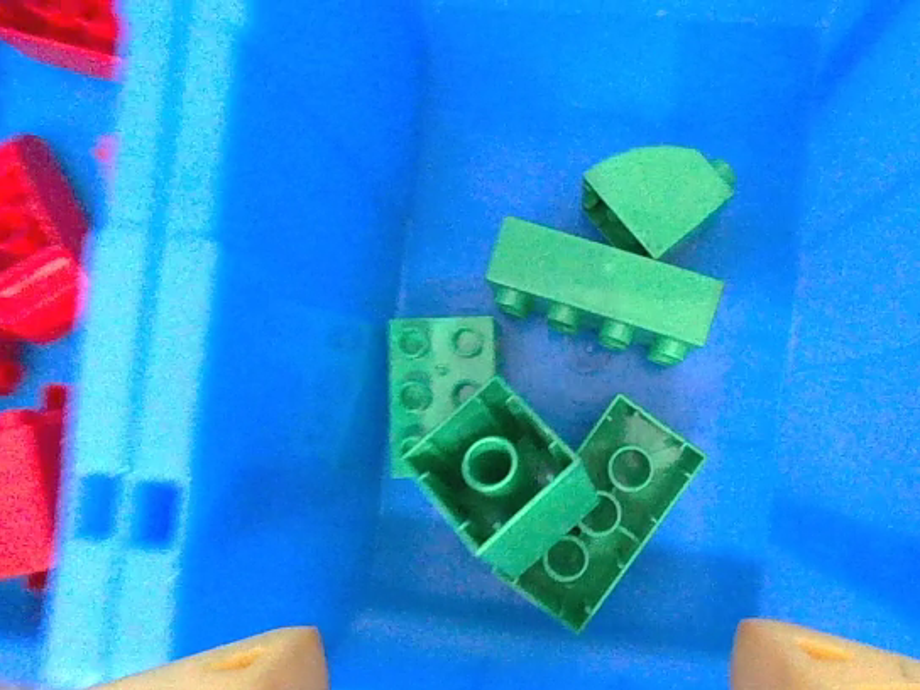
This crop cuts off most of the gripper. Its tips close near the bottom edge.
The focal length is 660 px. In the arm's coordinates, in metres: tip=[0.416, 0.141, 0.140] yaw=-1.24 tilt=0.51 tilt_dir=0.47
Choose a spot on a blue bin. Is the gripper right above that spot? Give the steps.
Blue bin: pixel (327, 159)
Going straight down, the gripper lands at: (555, 551)
Error right in the picture ≈ -0.047 m
Error up in the picture ≈ 0.095 m
Picture right, in the arm's axes = (cos(yaw), sin(yaw)) = (cos(-1.24), sin(-1.24)) = (0.325, -0.946)
Picture up, in the arm's axes = (-sin(yaw), cos(yaw)) = (0.946, 0.325)
Move = error right * picture right + error up * picture up = -0.047 * (0.325, -0.946) + 0.095 * (0.946, 0.325) = (0.075, 0.075) m
New position = tip + move = (0.416, 0.141) + (0.075, 0.075) = (0.491, 0.216) m
Distance to move = sqrt(0.075^2 + 0.075^2) = 0.106 m
Lined up (within 0.02 m)? 0.106 >= 0.02, so no
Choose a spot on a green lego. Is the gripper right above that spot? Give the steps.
Green lego: pixel (508, 482)
Going straight down, the gripper lands at: (555, 551)
Error right in the picture ≈ -0.009 m
Error up in the picture ≈ 0.022 m
Picture right, in the arm's axes = (cos(yaw), sin(yaw)) = (cos(-1.24), sin(-1.24)) = (0.325, -0.946)
Picture up, in the arm's axes = (-sin(yaw), cos(yaw)) = (0.946, 0.325)
Move = error right * picture right + error up * picture up = -0.009 * (0.325, -0.946) + 0.022 * (0.946, 0.325) = (0.018, 0.016) m
New position = tip + move = (0.416, 0.141) + (0.018, 0.016) = (0.434, 0.157) m
Distance to move = sqrt(0.018^2 + 0.016^2) = 0.024 m
Lined up (within 0.02 m)? 0.024 >= 0.02, so no
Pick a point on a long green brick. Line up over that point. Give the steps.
Long green brick: pixel (643, 465)
Going straight down, the gripper lands at: (555, 551)
Error right in the picture ≈ 0.026 m
Error up in the picture ≈ 0.024 m
Picture right, in the arm's axes = (cos(yaw), sin(yaw)) = (cos(-1.24), sin(-1.24)) = (0.325, -0.946)
Picture up, in the arm's axes = (-sin(yaw), cos(yaw)) = (0.946, 0.325)
Move = error right * picture right + error up * picture up = 0.026 * (0.325, -0.946) + 0.024 * (0.946, 0.325) = (0.031, -0.017) m
New position = tip + move = (0.416, 0.141) + (0.031, -0.017) = (0.447, 0.124) m
Distance to move = sqrt(0.031^2 + (-0.017)^2) = 0.035 m
Lined up before the move (within 0.02 m)? 0.035 >= 0.02, so no
